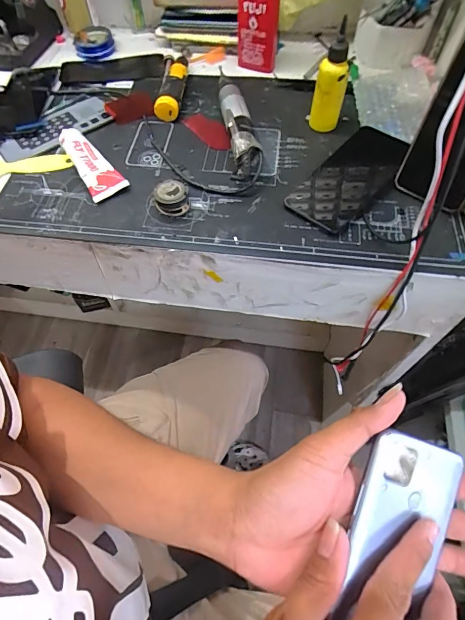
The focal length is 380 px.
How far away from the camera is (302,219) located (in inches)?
16.71

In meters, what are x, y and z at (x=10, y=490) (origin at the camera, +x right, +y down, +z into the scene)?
(-0.118, 0.096, 0.195)

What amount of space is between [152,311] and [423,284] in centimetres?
85.7

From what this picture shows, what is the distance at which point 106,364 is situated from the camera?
1280 millimetres

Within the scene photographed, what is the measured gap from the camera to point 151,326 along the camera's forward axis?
120.4 cm

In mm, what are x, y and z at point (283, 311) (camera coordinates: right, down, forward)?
(64, 2, 483)

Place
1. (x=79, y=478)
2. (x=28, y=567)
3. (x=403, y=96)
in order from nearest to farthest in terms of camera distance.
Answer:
(x=28, y=567)
(x=79, y=478)
(x=403, y=96)

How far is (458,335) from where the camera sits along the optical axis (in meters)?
0.63

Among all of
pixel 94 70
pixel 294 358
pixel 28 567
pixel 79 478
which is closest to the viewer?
pixel 28 567

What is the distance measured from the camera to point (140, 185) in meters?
0.46

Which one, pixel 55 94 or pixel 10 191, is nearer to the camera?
pixel 10 191

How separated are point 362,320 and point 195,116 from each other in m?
0.36

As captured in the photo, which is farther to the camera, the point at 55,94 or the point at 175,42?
the point at 175,42

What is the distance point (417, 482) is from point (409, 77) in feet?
1.69

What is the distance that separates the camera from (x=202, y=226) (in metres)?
0.42

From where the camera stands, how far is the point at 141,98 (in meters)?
0.55

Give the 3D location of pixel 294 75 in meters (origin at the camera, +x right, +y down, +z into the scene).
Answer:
(0.091, -0.349, 0.571)

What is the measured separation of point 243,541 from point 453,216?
0.39 metres

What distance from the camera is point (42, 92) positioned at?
2.131 feet

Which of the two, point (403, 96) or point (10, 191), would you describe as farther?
point (403, 96)

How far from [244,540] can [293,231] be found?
11.86 inches

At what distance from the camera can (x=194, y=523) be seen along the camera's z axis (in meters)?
0.25

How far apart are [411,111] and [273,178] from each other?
0.19 metres
